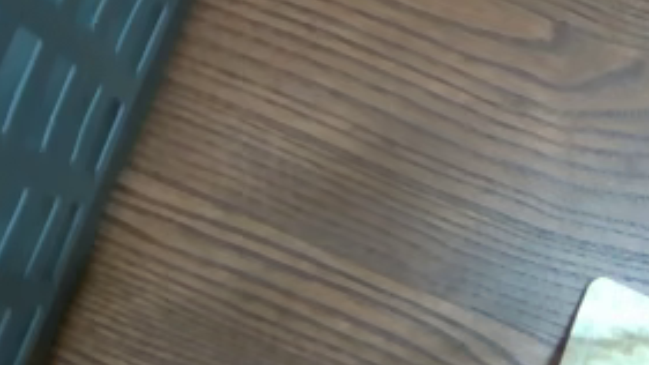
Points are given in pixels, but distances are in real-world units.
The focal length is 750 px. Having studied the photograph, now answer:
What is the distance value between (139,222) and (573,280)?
173 millimetres

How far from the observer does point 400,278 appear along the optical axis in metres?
0.294

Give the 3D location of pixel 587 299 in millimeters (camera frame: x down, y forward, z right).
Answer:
(45, 278, 102)

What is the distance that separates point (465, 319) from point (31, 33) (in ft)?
0.577

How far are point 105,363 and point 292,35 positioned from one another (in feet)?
0.489

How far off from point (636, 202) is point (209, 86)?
0.178 metres

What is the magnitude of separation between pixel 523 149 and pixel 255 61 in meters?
0.114

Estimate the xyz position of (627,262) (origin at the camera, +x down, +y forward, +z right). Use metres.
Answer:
(0.031, 0.280, 0.119)

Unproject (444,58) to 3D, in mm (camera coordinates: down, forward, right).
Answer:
(-50, 306, 50)

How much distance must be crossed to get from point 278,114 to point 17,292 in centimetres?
11.6

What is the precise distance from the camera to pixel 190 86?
1.052ft

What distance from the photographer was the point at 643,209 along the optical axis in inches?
11.12

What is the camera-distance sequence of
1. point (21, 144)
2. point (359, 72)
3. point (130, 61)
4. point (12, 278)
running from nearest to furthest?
point (21, 144)
point (12, 278)
point (130, 61)
point (359, 72)

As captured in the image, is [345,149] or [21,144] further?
[345,149]

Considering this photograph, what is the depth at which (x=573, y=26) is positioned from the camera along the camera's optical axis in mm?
300

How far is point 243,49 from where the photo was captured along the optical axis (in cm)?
32.0

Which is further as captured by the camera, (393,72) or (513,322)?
(393,72)

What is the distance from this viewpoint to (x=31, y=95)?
0.702 feet

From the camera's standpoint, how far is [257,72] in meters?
0.317

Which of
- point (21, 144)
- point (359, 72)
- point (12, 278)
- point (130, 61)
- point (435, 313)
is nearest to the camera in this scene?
point (21, 144)

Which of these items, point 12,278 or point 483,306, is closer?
point 12,278

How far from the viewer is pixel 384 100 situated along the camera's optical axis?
1.007 ft

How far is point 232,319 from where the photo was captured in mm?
302
